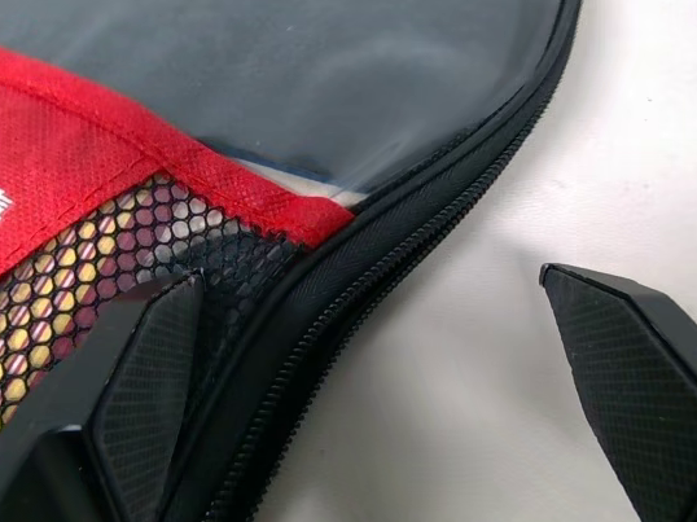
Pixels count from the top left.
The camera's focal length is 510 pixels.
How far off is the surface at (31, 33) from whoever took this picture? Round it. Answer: about 13 centimetres
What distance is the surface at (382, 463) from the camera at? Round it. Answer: about 11 centimetres
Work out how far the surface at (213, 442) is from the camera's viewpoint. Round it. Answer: about 9 centimetres
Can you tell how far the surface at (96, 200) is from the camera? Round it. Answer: about 11 centimetres
